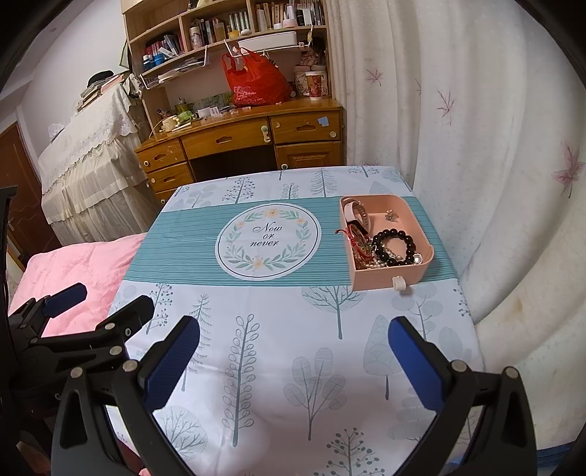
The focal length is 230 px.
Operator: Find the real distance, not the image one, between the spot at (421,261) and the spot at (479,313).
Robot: 13.2 centimeters.
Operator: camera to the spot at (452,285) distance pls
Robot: 29.3 centimeters.
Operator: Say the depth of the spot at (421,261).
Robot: 32.0 centimeters.
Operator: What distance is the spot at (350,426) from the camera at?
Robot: 19.4 centimeters.
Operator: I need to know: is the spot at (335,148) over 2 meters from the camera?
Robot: No.
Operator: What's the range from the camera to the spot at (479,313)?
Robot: 24.2 centimeters.
